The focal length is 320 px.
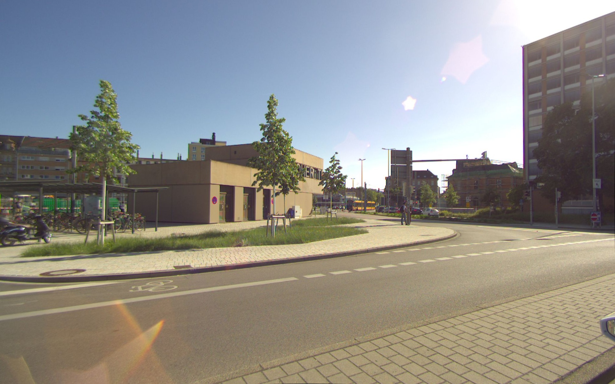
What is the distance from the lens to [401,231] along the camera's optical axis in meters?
16.1

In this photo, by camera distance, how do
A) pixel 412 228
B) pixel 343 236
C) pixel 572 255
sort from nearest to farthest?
pixel 572 255, pixel 343 236, pixel 412 228

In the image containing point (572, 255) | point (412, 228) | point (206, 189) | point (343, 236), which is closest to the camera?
point (572, 255)

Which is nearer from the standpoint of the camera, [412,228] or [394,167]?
[412,228]

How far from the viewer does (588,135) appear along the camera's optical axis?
4092cm

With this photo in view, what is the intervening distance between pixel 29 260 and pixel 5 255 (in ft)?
6.67

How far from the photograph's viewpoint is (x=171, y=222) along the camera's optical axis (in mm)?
22574

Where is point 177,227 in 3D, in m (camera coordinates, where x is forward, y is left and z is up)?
(19.64, 8.26, -1.97)

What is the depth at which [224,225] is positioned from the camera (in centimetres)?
2127

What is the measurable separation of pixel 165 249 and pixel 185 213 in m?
14.6

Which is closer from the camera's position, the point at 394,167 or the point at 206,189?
the point at 206,189

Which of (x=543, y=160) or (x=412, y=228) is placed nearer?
(x=412, y=228)

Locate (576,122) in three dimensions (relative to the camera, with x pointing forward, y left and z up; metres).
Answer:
(42.40, -35.86, 9.35)

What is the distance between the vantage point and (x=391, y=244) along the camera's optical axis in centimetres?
1114

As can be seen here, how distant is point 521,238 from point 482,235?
1.70 metres

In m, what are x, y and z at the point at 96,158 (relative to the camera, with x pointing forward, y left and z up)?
(11.31, 7.65, 1.22)

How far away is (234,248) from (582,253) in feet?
33.7

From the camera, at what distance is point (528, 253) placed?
8.98 meters

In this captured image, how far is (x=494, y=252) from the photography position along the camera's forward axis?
9.26 m

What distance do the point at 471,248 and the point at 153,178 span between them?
23778 millimetres

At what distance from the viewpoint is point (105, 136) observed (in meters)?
11.3

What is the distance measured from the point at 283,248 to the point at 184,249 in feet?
10.7

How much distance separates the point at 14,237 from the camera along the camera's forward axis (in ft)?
39.8
